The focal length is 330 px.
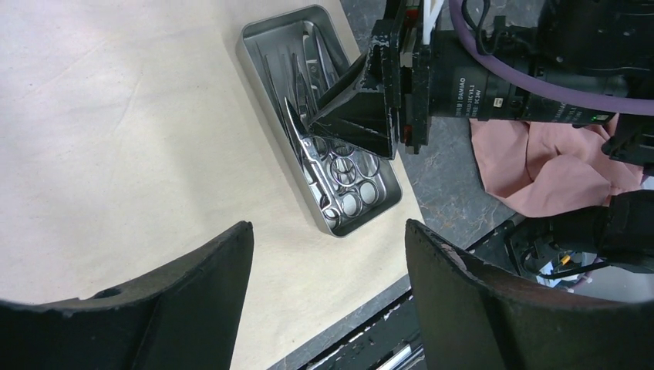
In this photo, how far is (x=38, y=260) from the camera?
234 mm

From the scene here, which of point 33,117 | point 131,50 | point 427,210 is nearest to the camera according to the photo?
point 33,117

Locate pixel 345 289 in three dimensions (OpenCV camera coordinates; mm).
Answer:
(14, 104, 336)

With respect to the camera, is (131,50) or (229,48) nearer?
(131,50)

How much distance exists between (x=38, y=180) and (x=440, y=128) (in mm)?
378

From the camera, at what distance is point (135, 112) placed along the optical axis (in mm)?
259

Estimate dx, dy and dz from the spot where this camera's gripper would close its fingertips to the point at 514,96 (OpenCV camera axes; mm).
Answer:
(110, -71, 47)

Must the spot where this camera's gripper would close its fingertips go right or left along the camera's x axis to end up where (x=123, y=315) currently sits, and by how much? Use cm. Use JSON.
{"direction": "left", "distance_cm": 3.3}

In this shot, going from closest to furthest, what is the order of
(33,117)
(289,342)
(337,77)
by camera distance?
(33,117) < (289,342) < (337,77)

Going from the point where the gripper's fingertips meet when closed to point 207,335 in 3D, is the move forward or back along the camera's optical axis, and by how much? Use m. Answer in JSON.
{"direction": "back", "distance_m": 0.056}

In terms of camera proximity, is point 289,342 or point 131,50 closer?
point 131,50

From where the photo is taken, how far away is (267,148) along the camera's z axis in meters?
0.304

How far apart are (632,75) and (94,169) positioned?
0.342 m

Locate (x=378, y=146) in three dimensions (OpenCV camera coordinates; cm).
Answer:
(3.6, -3.1, 25.9)

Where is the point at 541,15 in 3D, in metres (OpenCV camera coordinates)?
(0.105, -0.085, 0.165)

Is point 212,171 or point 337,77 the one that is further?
point 337,77

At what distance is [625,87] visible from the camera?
0.569 feet

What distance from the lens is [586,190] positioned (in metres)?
0.424

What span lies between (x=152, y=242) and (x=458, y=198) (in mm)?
329

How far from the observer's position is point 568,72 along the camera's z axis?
17.2 centimetres

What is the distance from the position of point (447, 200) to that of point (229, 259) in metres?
0.333

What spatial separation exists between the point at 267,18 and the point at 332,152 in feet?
0.437

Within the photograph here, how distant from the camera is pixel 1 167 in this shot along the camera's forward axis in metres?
0.226

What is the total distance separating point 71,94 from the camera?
0.242m

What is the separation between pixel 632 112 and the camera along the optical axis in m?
0.168

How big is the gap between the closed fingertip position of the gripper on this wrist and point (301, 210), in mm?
171
